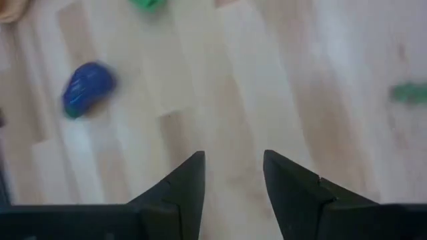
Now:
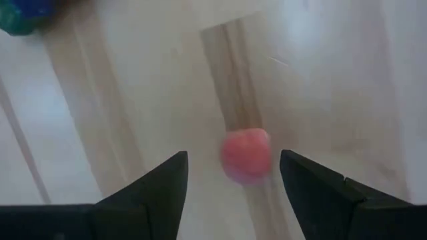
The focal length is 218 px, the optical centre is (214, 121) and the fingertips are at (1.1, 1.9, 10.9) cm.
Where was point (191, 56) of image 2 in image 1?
[153, 129]
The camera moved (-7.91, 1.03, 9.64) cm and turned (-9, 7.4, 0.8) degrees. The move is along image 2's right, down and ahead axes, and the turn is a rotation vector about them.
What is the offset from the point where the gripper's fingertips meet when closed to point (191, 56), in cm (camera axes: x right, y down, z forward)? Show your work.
Match in image 1: (153, 129)
Lens distortion: small
Without the rotation = (153, 129) rotated by (9, -7.4, -0.8) degrees = (121, 95)
Shift in x = 121 − 191 = -70 px
Pixels from centre = 121 − 214 = -93 px
Depth = (focal length × move right − pixels from centre × move ahead) ÷ shift = (218 × (-7.91) − (-93) × 9.64) ÷ (-70) = (-1724.38 − (-896.52)) ÷ (-70) = -827.86 ÷ (-70) = 11.8 cm
Right of the camera = (x − centre x) × depth ÷ focal length = (191 − 214) × 11.8 ÷ 218 = -1.2 cm
Down from the camera = (y − centre y) × depth ÷ focal length = (56 − 121) × 11.8 ÷ 218 = -3.5 cm
Offset = (right, down, depth) − fingertips = (-1.2, -3.5, 11.8) − (1.1, 1.9, 10.9) = (-2.3, -5.4, 0.9) cm
If I closed now, would that point be between the fingertips? no
